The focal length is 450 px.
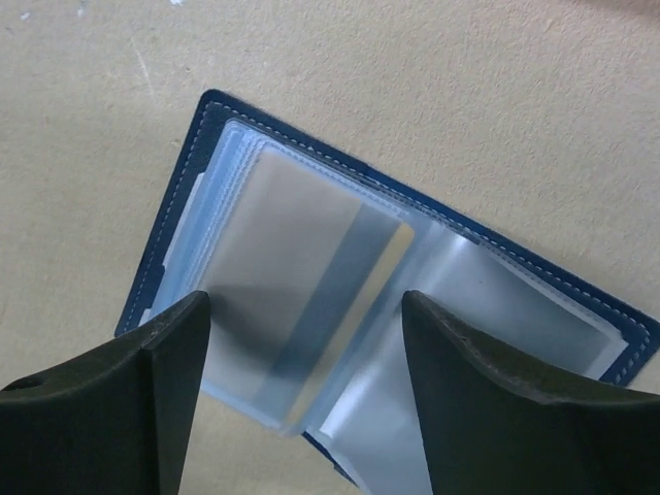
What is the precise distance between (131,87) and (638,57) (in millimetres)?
156

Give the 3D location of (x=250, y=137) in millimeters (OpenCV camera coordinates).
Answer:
(-25, -34, 139)

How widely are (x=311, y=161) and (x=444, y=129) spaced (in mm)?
43

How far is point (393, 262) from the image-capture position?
0.145 meters

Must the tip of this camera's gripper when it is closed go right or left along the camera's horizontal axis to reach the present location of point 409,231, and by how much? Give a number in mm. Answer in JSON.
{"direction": "right", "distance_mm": 33}

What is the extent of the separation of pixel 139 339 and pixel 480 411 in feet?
0.237

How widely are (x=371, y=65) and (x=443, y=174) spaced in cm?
4.1

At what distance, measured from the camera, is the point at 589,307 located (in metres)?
0.152

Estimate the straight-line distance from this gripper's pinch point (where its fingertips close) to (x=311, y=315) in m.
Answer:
0.007

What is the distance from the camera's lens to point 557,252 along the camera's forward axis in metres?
0.150

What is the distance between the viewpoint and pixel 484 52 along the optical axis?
0.136m

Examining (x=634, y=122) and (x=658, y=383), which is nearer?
(x=634, y=122)

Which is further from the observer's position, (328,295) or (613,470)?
(328,295)

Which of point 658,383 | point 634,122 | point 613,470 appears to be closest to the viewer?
point 613,470

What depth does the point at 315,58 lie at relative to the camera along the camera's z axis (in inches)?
5.52

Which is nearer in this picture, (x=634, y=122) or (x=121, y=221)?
(x=634, y=122)

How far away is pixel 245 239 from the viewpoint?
15.0cm

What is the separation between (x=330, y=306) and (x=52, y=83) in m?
0.122

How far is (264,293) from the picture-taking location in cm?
15.4

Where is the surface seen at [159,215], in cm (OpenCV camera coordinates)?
(-6.0, -1.1, 15.6)

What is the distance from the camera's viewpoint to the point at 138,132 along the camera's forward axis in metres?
0.151

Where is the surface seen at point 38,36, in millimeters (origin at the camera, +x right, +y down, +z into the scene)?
(-98, -71, 145)

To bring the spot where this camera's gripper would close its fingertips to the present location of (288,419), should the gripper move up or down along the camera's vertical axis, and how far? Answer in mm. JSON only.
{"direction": "down", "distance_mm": 48}

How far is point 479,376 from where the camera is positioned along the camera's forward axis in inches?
3.25

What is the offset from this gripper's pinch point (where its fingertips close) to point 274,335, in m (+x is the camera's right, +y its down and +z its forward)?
(-0.011, 0.013, 0.008)

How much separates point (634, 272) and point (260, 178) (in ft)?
0.414

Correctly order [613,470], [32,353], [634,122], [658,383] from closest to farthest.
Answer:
[613,470]
[634,122]
[658,383]
[32,353]
